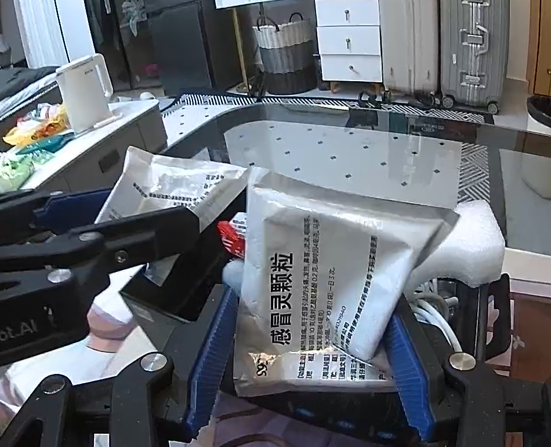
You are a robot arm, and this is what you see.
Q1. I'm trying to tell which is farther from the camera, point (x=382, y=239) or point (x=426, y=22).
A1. Point (x=426, y=22)

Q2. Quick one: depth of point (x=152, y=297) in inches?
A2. Around 7.5 inches

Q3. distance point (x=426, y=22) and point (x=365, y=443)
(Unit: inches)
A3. Around 69.7 inches

